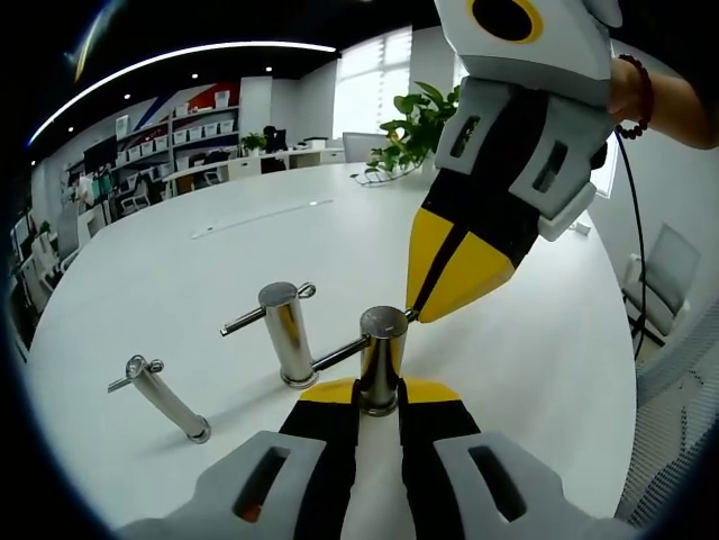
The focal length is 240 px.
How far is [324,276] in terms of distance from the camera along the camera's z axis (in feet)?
0.775

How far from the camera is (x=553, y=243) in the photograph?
0.381 metres

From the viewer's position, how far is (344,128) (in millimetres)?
3662

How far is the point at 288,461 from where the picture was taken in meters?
0.045

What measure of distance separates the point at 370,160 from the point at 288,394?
1691mm

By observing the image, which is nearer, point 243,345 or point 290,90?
point 243,345

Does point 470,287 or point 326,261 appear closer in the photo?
point 470,287

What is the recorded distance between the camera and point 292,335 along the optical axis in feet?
0.355

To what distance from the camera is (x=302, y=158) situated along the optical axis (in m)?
3.217

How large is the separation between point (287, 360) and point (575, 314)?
0.944ft

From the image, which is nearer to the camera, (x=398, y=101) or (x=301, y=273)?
(x=301, y=273)

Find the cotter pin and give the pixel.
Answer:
(337, 357)

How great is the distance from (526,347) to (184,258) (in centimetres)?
41.0

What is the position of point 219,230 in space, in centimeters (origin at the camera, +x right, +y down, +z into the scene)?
(-26.1, -7.4, 33.8)

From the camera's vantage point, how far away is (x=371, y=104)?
3026mm

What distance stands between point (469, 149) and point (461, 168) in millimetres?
11

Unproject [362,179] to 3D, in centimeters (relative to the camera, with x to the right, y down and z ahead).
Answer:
(-3.6, -30.1, 71.9)

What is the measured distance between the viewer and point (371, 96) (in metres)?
2.965
